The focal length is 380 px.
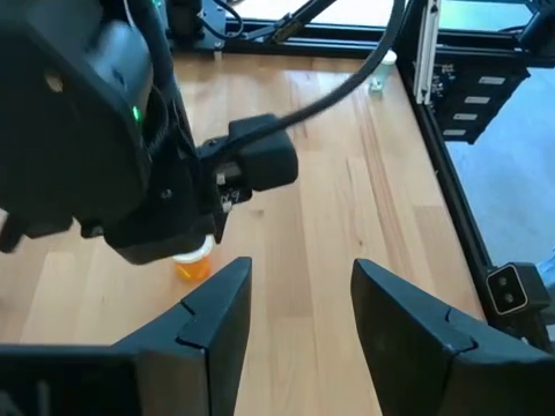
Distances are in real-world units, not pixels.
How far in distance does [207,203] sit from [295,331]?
7.90 inches

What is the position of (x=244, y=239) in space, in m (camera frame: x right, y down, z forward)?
(-0.038, 0.037, 0.430)

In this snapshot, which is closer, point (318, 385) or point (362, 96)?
point (318, 385)

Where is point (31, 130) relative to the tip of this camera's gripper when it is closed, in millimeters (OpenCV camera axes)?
(-89, -46, 13)

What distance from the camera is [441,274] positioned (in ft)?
1.418

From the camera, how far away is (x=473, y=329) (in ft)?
0.212

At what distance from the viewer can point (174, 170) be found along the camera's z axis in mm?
201

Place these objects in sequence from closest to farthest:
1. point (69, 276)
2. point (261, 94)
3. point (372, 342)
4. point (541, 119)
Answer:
1. point (372, 342)
2. point (69, 276)
3. point (261, 94)
4. point (541, 119)

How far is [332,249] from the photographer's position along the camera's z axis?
1.426ft

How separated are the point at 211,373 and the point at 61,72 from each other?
0.104 metres

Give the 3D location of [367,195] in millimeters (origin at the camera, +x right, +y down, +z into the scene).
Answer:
(115, -16, 483)

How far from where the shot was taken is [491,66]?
666 mm

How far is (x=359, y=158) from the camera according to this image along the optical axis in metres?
0.518

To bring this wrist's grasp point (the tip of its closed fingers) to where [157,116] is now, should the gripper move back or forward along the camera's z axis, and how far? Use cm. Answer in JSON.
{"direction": "forward", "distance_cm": 9.0}

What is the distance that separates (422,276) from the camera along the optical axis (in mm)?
427

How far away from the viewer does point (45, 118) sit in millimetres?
121

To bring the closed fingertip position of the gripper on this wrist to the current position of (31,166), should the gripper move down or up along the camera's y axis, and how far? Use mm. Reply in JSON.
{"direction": "up", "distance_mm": 35}

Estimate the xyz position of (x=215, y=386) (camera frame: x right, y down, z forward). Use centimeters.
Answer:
(-1.1, 3.1, 6.4)

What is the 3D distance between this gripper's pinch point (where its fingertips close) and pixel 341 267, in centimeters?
32.3

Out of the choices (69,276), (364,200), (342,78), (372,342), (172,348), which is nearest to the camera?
(172,348)

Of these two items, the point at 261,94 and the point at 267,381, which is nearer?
the point at 267,381

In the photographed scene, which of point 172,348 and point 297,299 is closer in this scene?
point 172,348

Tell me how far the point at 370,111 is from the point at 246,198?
37.9 centimetres

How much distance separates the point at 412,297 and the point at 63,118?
0.391 ft

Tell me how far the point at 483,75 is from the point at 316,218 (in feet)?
1.535

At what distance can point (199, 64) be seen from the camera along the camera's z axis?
0.597 meters

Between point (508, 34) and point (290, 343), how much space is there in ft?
2.273
